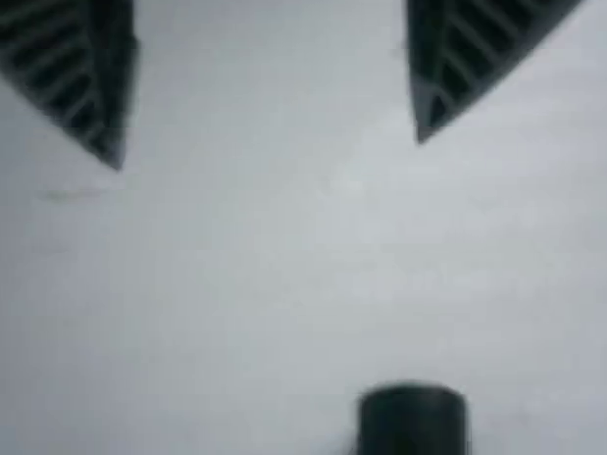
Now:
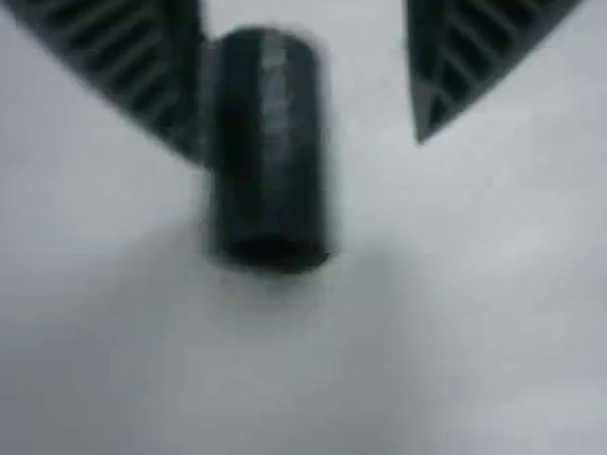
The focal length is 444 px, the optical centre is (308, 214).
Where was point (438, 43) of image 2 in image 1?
on the gripper
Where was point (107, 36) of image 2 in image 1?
on the gripper
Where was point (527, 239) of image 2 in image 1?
hidden
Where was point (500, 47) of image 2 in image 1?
on the gripper
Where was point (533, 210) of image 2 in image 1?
hidden
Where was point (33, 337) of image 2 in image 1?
out of view
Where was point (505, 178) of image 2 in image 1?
hidden
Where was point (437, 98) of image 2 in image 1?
on the gripper
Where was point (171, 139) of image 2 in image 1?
on the gripper
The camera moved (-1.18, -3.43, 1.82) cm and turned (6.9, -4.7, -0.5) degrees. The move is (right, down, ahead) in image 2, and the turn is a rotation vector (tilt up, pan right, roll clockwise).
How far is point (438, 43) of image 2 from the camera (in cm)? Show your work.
Same point in image 1: it moves with the camera, so can't triangulate
Depth by eye ≈ 7.1 cm
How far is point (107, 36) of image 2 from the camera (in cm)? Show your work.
Same point in image 1: it moves with the camera, so can't triangulate
Depth by eye ≈ 6.9 cm
